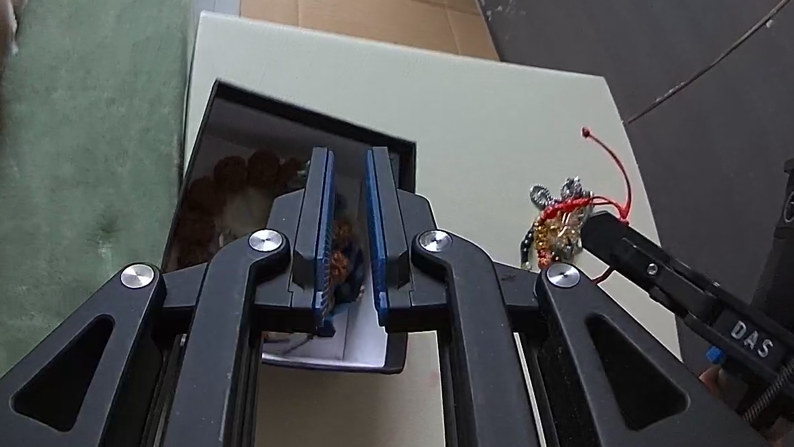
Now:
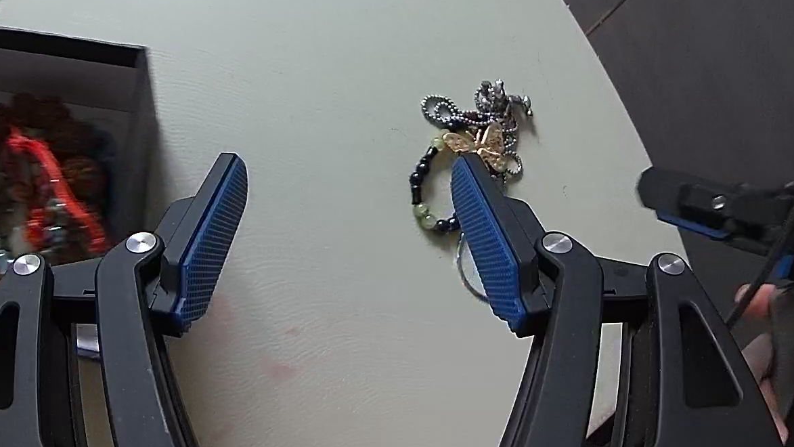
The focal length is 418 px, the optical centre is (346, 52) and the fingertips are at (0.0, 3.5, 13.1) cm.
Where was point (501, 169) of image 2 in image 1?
[575, 244]
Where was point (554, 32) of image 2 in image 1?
[611, 142]
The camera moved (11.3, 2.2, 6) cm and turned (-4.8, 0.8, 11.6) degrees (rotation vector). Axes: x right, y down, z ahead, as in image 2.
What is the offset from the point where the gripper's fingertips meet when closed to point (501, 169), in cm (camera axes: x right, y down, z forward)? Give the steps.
In image 1: (575, 244)
Lens distortion: too large to triangulate
Depth by eye ~ 22.0 cm
Right of the camera ~ 8.8 cm
Down from the camera ~ 6.7 cm
Offset = (right, down, depth) - fingertips = (8.8, 6.7, 22.0) - (0.0, 3.5, 13.1) = (8.8, 3.2, 8.9) cm
Between the fingers? no
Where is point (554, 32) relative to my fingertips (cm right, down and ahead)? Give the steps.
In image 1: (611, 142)
Lens distortion: too large to triangulate
Depth by eye ~ 31.4 cm
Right of the camera ~ 17.1 cm
Down from the camera ~ -1.6 cm
Offset = (right, down, depth) - fingertips = (17.1, -1.6, 31.4) - (0.0, 3.5, 13.1) = (17.1, -5.1, 18.3) cm
Between the fingers? no
